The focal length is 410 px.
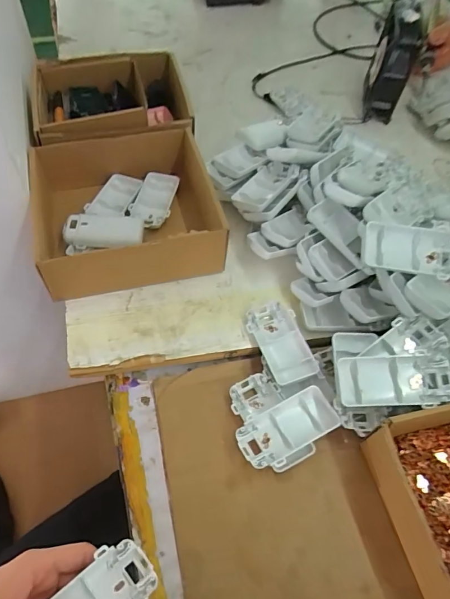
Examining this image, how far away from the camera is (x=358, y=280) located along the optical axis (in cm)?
45.5

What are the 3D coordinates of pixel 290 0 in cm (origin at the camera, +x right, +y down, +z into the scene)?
(12.4, -58.5, 90.5)

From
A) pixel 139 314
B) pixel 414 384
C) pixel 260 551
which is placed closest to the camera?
pixel 260 551

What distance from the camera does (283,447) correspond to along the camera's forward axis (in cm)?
38.6

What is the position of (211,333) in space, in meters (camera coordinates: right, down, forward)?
(-0.016, 0.039, 0.449)

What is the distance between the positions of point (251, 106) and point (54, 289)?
466mm

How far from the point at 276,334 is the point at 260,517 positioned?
0.19 metres

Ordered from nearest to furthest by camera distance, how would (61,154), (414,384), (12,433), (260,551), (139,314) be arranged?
(260,551) < (414,384) < (139,314) < (61,154) < (12,433)

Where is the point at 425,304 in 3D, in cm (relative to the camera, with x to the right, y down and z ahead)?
(18.0, 0.7, 39.6)

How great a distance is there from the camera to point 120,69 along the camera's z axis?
626 millimetres

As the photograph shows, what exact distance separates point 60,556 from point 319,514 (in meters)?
0.22

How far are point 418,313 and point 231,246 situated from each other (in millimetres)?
227

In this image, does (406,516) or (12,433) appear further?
(12,433)

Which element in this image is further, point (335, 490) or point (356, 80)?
point (356, 80)

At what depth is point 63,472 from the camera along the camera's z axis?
0.75m

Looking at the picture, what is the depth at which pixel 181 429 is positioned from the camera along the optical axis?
40.8 cm

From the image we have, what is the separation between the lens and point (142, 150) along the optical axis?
547 millimetres

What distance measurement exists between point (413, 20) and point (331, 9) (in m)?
0.32

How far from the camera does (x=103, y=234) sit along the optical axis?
491 mm

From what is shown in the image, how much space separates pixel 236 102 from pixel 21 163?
1.313 feet

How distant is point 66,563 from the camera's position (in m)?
0.28

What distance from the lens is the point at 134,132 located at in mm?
537
